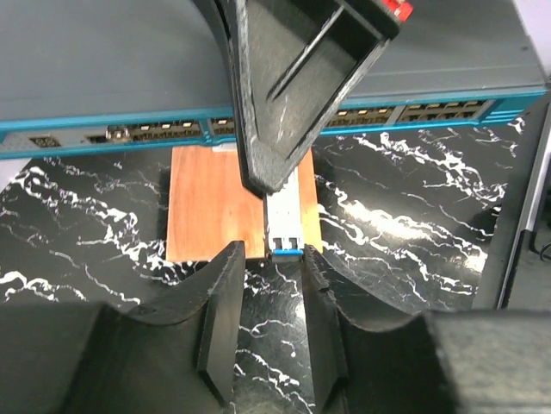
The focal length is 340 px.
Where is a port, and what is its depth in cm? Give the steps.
Pixel: (43, 141)
Opposite edges: (32, 141), (58, 141)
Apparent size = 58 - 32 = 26 px
Physical size ≈ 1.7 cm
Distance = focal length * physical size / apparent size = 340 * 1.7 / 26 = 22.2 cm
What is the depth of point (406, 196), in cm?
52.6
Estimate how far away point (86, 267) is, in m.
0.475
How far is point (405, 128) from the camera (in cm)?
25.7
